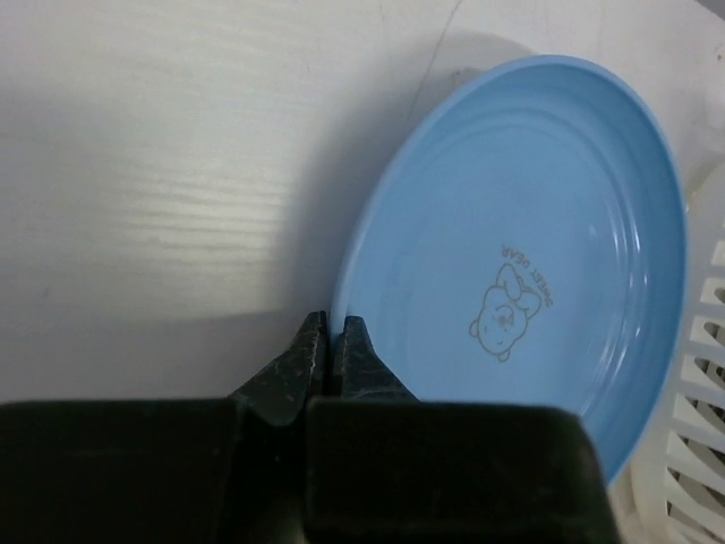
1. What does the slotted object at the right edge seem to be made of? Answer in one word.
Plastic
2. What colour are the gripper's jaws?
The gripper's jaws are black.
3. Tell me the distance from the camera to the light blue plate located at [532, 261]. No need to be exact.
I'd say 8 inches.
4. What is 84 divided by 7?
It is 12.
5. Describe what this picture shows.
A black gripper holds the rim of a light blue plate with a small bear drawing on it, above a pale surface and next to a white slotted object.
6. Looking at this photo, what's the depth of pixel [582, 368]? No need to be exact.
Roughly 9 inches from the viewpoint.
